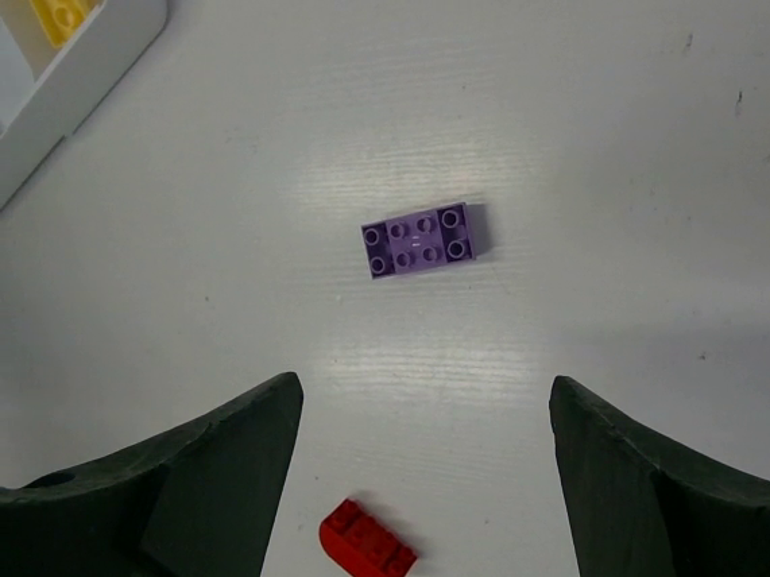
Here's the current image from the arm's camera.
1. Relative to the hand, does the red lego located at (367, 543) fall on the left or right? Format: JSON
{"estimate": "left"}
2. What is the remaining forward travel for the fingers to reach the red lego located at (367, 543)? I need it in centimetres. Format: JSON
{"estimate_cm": 2.6}
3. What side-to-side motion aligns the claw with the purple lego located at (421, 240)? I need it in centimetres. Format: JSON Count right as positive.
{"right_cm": -0.7}
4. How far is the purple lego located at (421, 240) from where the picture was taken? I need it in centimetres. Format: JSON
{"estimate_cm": 29.2}
